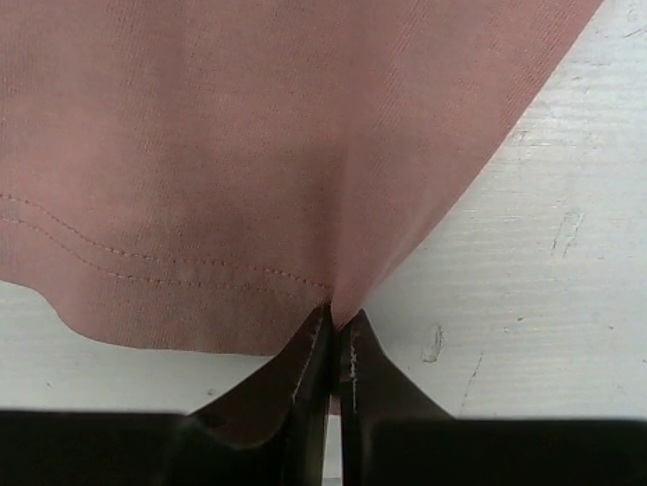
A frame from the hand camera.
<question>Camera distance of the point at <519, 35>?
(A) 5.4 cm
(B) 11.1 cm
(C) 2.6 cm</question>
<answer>(B)</answer>
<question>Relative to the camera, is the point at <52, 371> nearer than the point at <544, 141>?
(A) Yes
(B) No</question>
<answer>(B)</answer>
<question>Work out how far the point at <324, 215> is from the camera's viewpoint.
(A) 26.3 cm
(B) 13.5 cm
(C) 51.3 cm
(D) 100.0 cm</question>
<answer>(B)</answer>
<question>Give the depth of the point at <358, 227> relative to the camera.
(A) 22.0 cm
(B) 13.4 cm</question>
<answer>(B)</answer>
